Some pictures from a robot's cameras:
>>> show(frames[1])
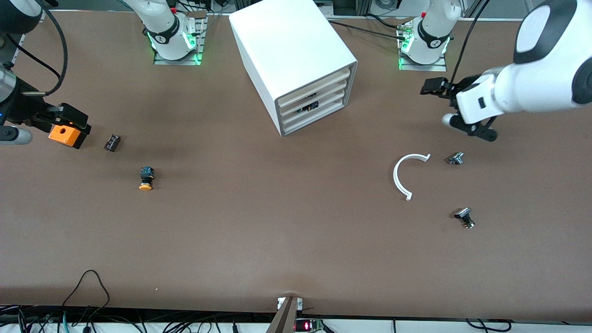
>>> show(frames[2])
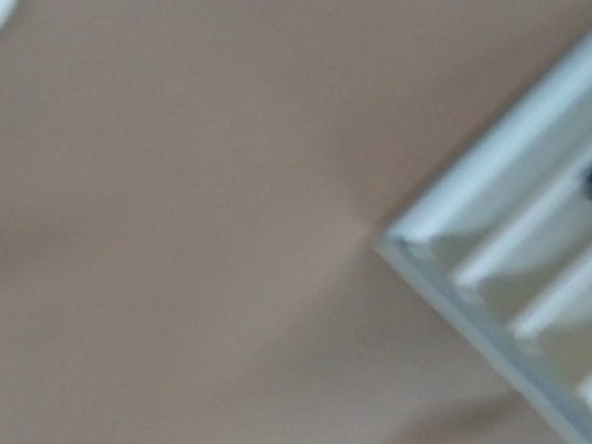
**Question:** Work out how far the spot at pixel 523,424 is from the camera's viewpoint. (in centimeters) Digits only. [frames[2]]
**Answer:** 73.6

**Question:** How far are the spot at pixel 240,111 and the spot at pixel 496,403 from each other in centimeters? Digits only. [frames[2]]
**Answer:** 38.1

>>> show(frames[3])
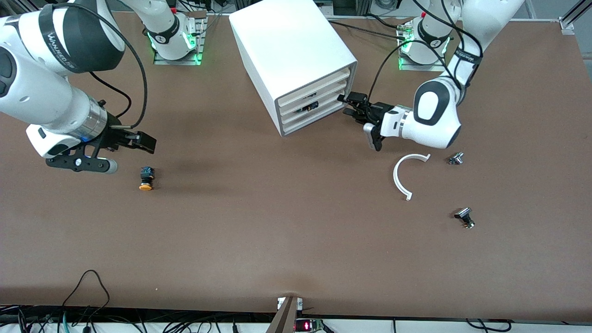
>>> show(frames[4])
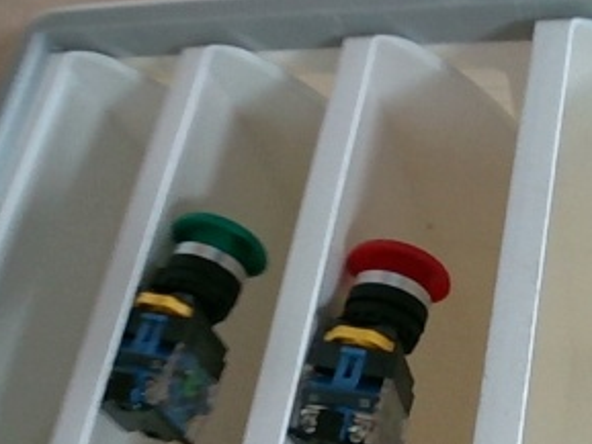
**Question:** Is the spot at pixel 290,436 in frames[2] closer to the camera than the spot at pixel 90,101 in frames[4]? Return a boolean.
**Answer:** false

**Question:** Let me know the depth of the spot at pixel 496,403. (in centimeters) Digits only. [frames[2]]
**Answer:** 71.2

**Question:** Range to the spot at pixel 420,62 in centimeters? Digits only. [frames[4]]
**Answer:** 28.5

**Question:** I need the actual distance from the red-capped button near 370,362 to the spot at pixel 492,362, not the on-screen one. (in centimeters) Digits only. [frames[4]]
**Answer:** 4.5

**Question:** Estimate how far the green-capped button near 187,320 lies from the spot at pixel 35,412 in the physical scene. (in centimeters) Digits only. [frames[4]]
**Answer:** 9.1

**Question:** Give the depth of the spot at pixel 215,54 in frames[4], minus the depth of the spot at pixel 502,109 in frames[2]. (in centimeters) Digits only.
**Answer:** -26.8

